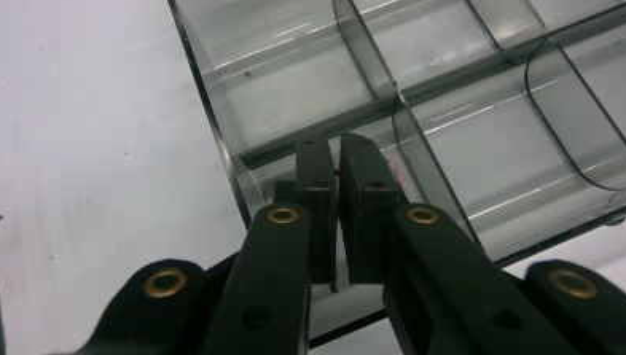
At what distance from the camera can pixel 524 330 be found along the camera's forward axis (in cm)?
4.9

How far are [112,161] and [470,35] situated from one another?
0.165 metres

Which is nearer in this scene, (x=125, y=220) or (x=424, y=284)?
(x=424, y=284)

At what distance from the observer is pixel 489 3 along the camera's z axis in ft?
0.509

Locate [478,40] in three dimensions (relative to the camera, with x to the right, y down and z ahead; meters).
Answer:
(0.072, -0.060, 0.151)

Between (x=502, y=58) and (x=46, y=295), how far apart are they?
201 millimetres

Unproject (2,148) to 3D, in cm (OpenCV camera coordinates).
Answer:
(-13.7, -1.3, 14.9)

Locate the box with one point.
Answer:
(483, 147)

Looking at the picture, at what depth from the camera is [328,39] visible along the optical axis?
156 millimetres

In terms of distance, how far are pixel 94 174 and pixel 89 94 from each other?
3.9 cm

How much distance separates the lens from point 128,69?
0.517 feet

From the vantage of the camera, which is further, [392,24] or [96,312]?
[392,24]

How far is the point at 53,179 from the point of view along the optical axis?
144mm

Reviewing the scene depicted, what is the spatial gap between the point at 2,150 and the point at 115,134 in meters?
0.051

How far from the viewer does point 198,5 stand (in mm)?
160

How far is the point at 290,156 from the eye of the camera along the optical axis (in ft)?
0.461

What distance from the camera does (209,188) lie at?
14.0 cm

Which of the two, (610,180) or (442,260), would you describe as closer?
(442,260)
